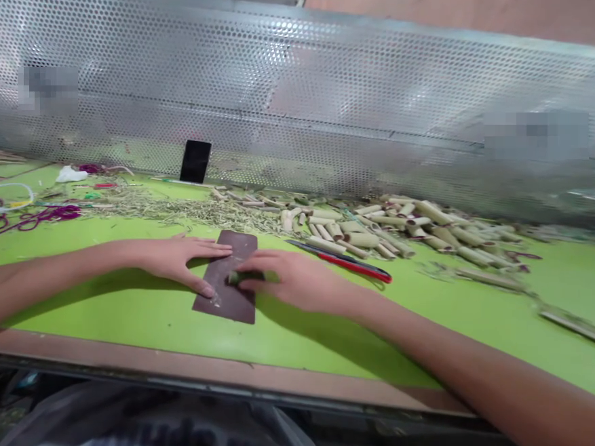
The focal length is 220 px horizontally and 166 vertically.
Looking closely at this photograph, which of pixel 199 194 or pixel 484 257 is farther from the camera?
pixel 484 257

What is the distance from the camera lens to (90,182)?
409 millimetres

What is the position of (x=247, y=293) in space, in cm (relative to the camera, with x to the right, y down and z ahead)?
(-6.7, 13.2, 31.0)

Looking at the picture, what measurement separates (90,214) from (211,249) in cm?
26.7

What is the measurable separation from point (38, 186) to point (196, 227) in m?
0.400

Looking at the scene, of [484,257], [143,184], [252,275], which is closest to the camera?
[252,275]

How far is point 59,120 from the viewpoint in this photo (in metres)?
0.505

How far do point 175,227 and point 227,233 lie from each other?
0.346ft

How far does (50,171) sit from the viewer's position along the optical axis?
1.257 feet

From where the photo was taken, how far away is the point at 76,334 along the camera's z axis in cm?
15.6

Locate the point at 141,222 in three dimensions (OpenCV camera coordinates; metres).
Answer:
(-0.287, 0.003, 0.346)

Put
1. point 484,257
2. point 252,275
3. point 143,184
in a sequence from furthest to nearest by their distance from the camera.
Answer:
1. point 484,257
2. point 143,184
3. point 252,275

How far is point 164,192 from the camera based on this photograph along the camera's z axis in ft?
1.619

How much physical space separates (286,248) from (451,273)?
312mm

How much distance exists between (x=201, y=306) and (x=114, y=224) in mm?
255

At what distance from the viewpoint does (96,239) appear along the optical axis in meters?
0.263

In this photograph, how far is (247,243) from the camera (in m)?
0.416

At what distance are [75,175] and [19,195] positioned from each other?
0.136 meters

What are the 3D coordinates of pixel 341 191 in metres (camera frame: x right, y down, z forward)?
(0.138, -0.149, 0.871)

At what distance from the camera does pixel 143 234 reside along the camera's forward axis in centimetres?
32.1

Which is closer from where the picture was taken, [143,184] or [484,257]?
[143,184]

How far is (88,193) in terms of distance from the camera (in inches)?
14.10
